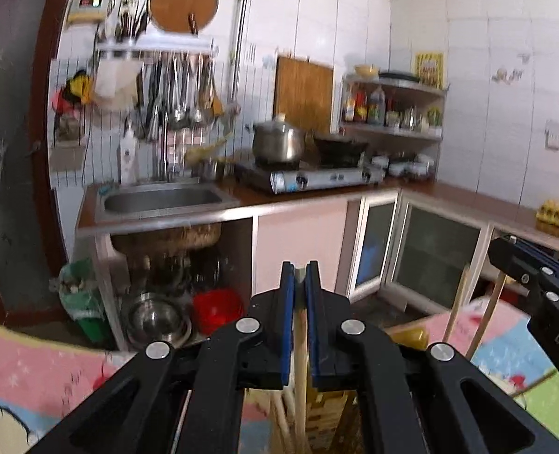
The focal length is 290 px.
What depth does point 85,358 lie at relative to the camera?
0.967 feet

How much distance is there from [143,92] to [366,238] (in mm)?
1319

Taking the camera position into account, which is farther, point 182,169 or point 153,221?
point 182,169

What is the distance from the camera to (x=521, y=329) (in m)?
0.349

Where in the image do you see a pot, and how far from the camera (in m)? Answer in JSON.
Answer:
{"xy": [276, 141], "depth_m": 1.188}

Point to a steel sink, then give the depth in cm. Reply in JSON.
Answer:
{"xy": [162, 199], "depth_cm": 105.0}

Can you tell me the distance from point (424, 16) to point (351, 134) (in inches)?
45.49

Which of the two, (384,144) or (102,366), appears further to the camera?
(384,144)

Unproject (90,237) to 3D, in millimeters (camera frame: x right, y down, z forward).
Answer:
(-564, 43, 727)

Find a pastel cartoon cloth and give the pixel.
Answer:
(10, 383)

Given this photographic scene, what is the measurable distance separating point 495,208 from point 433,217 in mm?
371

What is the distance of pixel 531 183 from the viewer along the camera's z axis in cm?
124.5

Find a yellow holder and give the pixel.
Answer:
[322, 411]

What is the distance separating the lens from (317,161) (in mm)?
1532

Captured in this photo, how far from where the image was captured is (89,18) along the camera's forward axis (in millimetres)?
802

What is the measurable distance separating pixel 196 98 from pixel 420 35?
1.719m

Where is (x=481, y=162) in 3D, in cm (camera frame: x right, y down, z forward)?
(131.9, -39.7, 151.7)

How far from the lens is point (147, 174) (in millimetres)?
1259

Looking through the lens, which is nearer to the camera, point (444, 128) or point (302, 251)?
point (302, 251)

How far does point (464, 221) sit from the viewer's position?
1.193m

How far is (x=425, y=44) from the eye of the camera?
1619mm

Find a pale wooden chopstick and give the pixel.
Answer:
[301, 350]

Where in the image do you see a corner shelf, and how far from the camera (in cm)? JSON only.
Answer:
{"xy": [392, 103], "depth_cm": 174.1}
